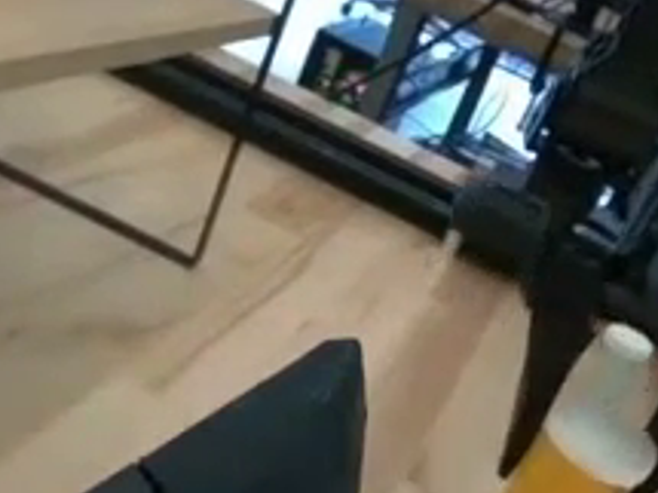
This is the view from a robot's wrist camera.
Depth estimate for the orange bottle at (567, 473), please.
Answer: About 36.3 centimetres.
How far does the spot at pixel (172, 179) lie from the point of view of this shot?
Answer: About 65.3 centimetres.
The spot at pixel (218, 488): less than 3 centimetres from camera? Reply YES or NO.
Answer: NO.
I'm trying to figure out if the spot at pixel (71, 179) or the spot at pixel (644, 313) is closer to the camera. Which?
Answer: The spot at pixel (644, 313).
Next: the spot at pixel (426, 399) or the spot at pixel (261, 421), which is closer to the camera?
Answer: The spot at pixel (261, 421).
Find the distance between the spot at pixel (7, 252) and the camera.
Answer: About 50.9 centimetres.
